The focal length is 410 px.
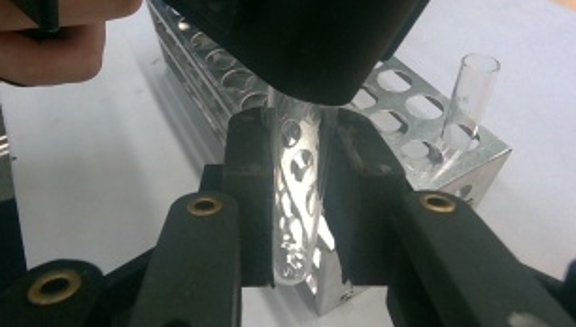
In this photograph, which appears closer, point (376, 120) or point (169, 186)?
point (376, 120)

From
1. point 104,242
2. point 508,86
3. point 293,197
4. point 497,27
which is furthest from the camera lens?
point 497,27

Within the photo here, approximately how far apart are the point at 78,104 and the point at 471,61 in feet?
0.943

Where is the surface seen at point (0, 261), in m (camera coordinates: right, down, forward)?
(-0.216, 0.074, 0.298)

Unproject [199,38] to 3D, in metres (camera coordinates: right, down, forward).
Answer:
(-0.056, -0.079, 0.253)

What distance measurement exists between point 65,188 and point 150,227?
7.2 cm

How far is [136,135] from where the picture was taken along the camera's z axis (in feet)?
0.984

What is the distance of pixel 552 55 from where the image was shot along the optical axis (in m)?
0.350

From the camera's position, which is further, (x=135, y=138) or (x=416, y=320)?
(x=135, y=138)

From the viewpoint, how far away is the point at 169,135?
0.299m

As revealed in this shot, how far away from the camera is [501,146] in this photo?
0.193 meters

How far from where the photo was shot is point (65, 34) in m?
0.136

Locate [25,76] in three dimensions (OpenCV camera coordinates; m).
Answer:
(-0.089, -0.029, 0.132)

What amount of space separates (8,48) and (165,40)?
0.182m

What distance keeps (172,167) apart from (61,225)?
0.079m

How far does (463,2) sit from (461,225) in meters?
0.400

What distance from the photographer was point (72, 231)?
250mm

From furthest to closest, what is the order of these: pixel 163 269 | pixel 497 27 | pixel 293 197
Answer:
pixel 497 27 > pixel 293 197 > pixel 163 269

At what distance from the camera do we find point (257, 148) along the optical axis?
0.087 metres

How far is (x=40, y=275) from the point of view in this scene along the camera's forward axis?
6.0cm

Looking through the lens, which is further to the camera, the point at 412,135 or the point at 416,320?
the point at 412,135

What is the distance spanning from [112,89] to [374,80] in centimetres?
22.3

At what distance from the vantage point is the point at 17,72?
0.130 meters
